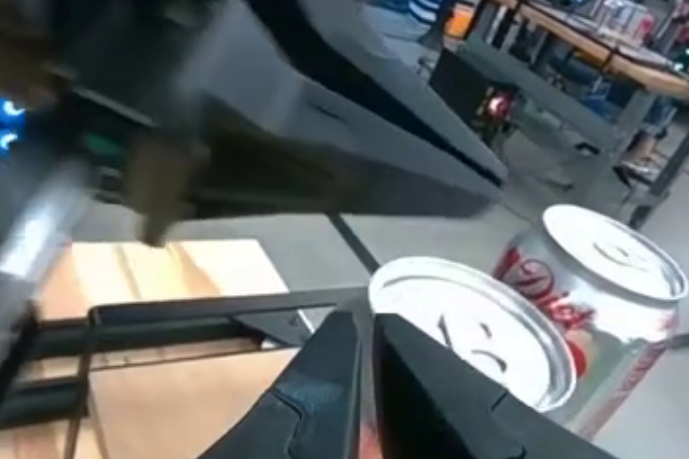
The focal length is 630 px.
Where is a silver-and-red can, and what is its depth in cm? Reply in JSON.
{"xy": [586, 269], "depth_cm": 20.7}
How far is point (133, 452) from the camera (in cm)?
23.6
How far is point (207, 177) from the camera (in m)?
0.139
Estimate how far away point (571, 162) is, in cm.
335.7
